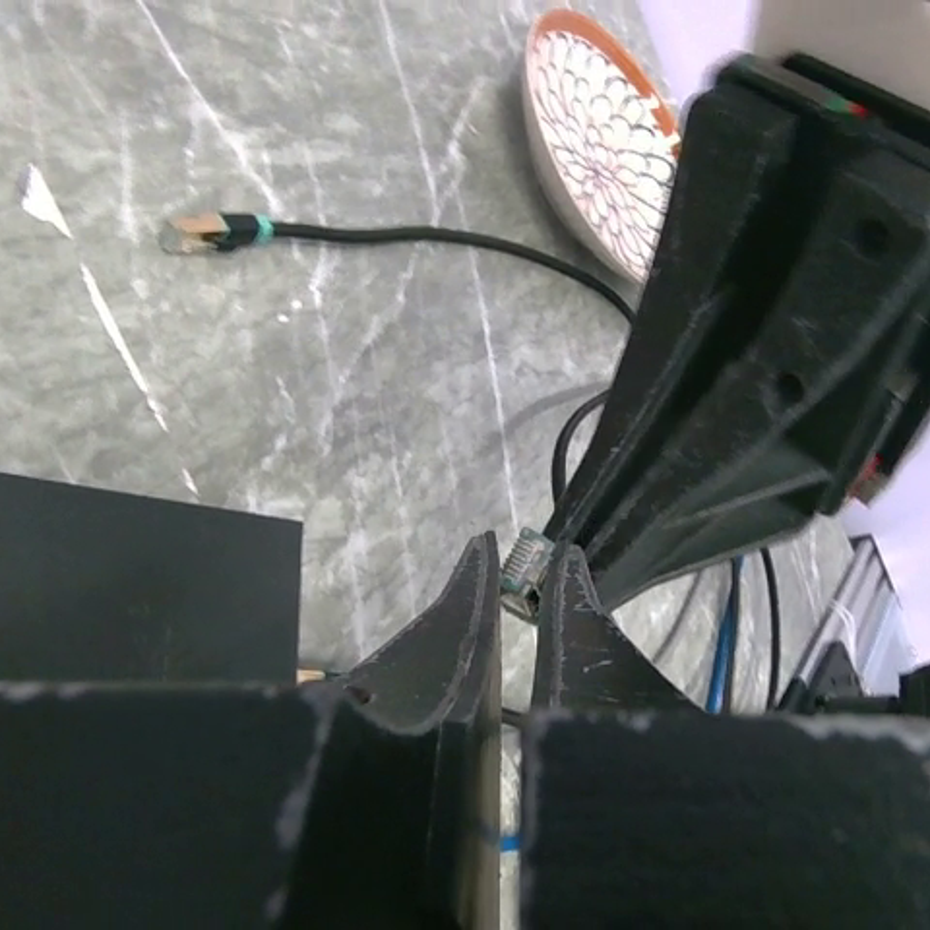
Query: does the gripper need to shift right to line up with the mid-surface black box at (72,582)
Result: No.
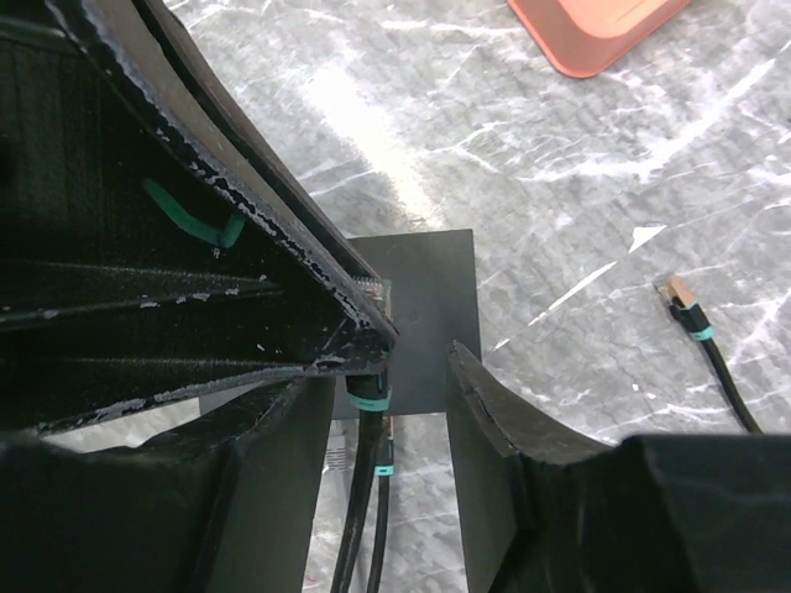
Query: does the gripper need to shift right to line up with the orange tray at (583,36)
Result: Yes.
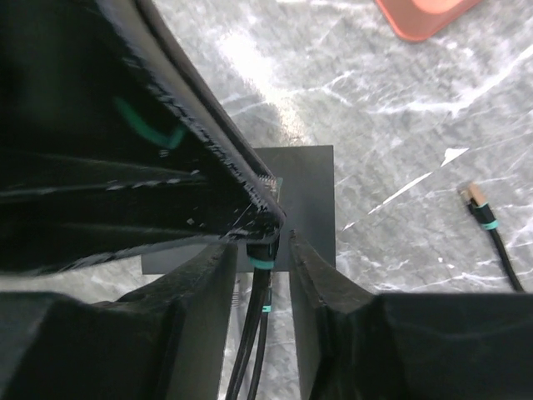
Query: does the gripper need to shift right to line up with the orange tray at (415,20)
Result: Yes.
